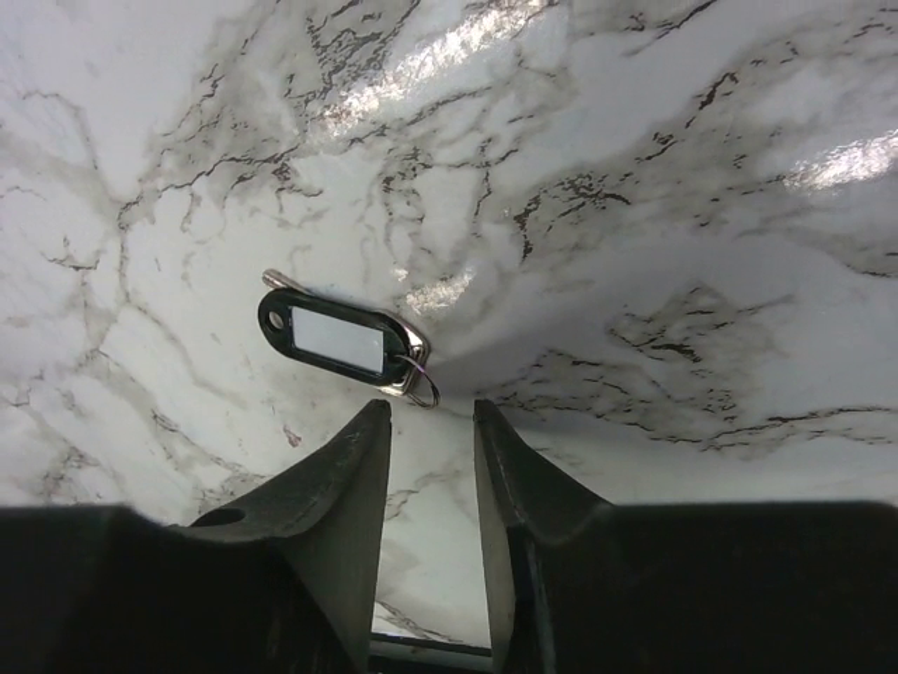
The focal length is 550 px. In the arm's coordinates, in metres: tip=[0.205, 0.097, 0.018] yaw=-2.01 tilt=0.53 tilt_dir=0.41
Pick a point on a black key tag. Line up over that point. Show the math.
Black key tag: at (341, 337)
Spot straight below the gripper: (442, 396)
Offset right in the picture ≈ -0.028 m
Offset up in the picture ≈ 0.015 m
Picture right, in the arm's axes = (cos(yaw), sin(yaw)) = (cos(-2.01), sin(-2.01)) = (-0.425, -0.905)
Picture up, in the arm's axes = (-sin(yaw), cos(yaw)) = (0.905, -0.425)
Move = offset right × picture right + offset up × picture up = -0.028 × (-0.425, -0.905) + 0.015 × (0.905, -0.425) = (0.025, 0.019) m
Target = tip + move = (0.205, 0.097) + (0.025, 0.019) = (0.230, 0.116) m
Length of the move = √(0.025² + 0.019²) = 0.031 m
Lined up to begin with (within 0.02 m)? 0.031 ≥ 0.02, so no
